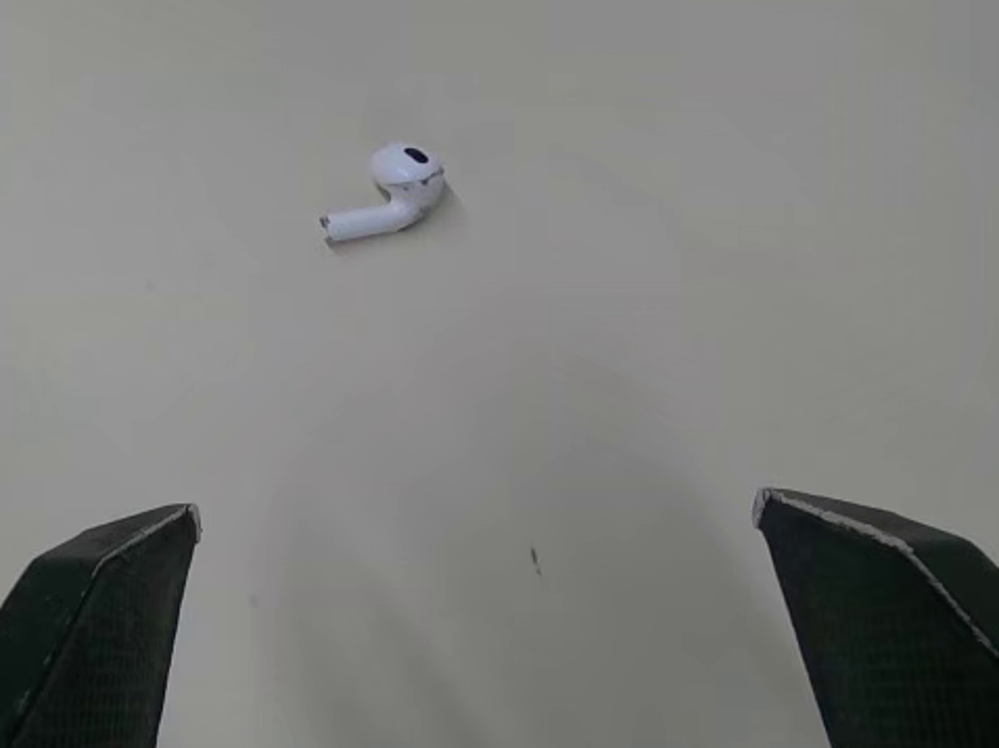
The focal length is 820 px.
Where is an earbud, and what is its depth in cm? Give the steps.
Position in the image: (406, 174)
Edge pixels: (357, 237), (425, 152)
Size in the image = √((425 - 357)² + (237 - 152)²) = 109 px
Physical size ≈ 2.5 cm
Distance = focal length · physical size / size in the image = 820 · 2.5 / 109 = 18.8 cm
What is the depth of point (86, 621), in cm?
6.9
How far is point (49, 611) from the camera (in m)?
0.068
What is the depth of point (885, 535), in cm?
7.6
